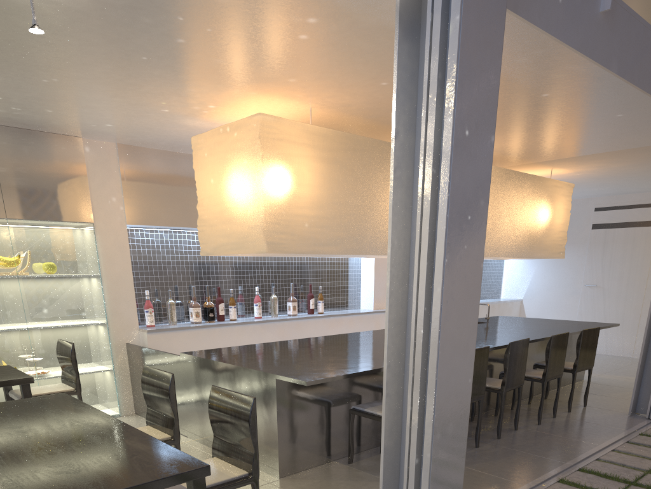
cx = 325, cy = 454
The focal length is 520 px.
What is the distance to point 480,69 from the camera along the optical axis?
1.02 meters

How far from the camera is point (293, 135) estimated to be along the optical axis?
176cm

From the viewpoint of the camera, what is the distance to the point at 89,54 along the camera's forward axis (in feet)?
4.47

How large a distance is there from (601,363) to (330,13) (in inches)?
141

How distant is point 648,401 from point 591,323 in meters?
0.83

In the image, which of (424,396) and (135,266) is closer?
(424,396)

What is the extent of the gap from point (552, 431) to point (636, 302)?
8.38ft

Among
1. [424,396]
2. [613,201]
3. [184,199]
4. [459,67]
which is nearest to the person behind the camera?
[459,67]

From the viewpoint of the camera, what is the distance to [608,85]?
161 centimetres

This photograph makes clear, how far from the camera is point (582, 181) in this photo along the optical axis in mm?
3437

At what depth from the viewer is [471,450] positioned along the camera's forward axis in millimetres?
2128

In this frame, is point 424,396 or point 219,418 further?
point 219,418

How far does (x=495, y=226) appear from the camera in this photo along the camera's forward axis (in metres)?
2.68

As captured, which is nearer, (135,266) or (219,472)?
(219,472)

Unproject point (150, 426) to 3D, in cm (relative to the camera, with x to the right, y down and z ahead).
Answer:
(-56, -9, 168)

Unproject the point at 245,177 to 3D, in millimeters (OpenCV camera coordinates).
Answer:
(-272, -945, 1782)

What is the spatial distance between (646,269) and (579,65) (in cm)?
318

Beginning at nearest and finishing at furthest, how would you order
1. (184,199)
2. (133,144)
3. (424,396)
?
(424,396) < (133,144) < (184,199)

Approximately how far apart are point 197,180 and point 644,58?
154 centimetres

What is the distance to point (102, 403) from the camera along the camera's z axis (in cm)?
256

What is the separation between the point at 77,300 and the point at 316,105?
1329mm

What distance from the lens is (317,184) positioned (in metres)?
1.87

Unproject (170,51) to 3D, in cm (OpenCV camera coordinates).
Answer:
(-40, -104, 135)
